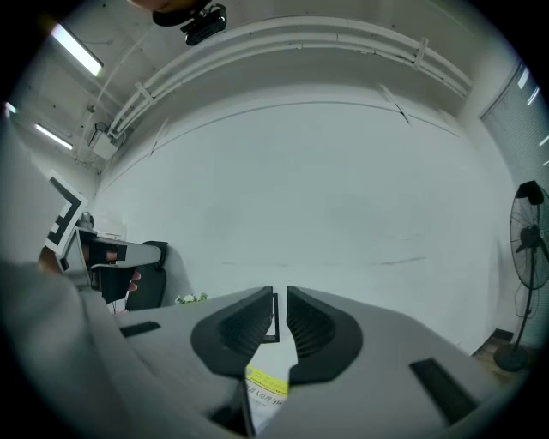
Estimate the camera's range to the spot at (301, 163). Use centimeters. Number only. 62.9
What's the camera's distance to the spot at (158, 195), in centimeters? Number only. 80.7
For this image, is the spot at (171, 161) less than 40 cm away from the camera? No.
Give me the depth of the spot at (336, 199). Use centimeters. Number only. 55.6
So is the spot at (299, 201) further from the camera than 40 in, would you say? No.
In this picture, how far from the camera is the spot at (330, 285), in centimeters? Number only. 47.9
